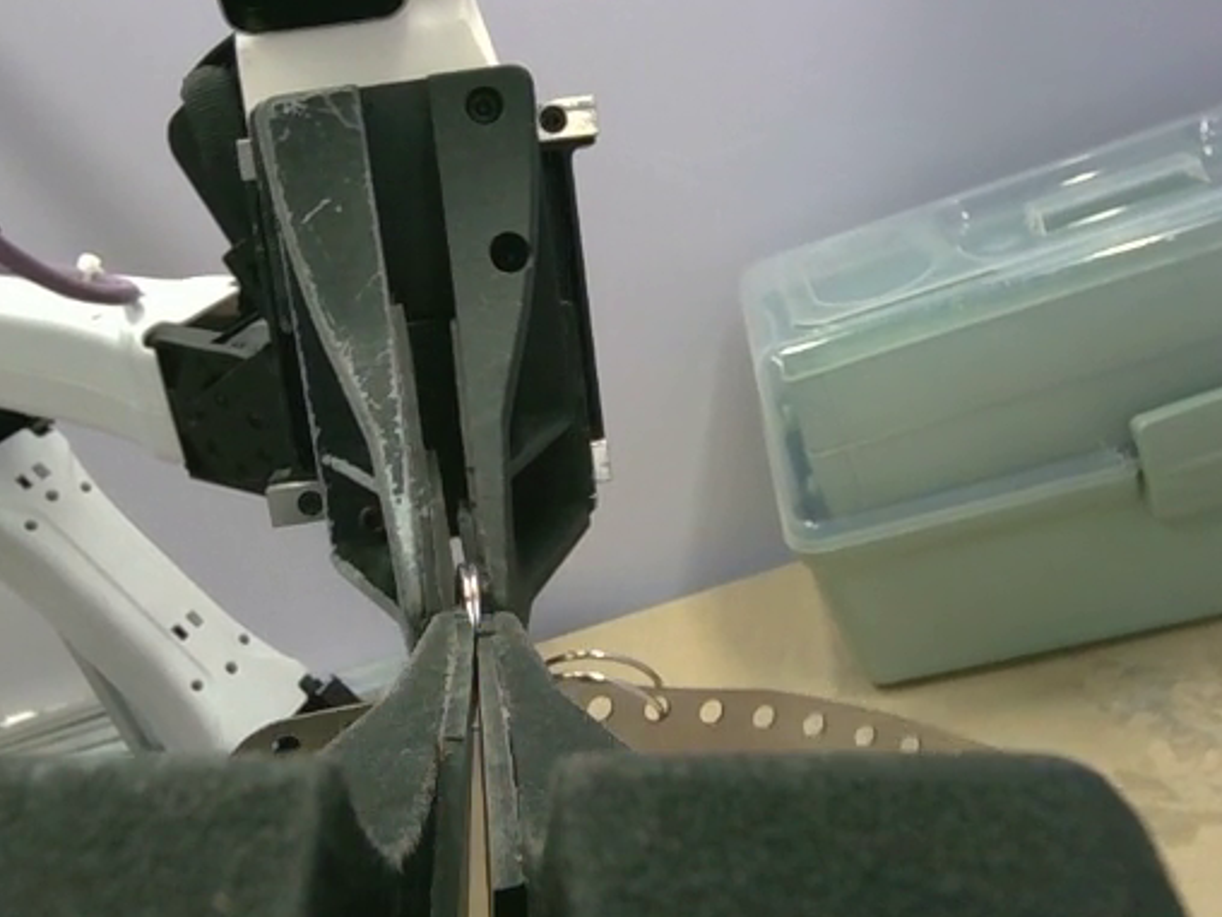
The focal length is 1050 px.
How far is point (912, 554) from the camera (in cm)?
53.8
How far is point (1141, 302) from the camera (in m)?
0.483
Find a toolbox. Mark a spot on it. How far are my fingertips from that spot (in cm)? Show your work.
Where the fingertips would meet: at (477, 591), depth ≈ 14.8 cm
Toolbox: at (1126, 369), depth ≈ 49.3 cm
Ahead = object depth - fingertip depth = 49.3 - 14.8 = 34.5 cm
Right of the fingertips ≈ 30.4 cm
Down from the fingertips ≈ -4.4 cm
Total distance = sqrt(ahead^2 + right^2 + down^2) = sqrt(34.5^2 + 30.4^2 + (-4.4)^2) = 46.2 cm
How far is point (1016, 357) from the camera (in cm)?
50.2
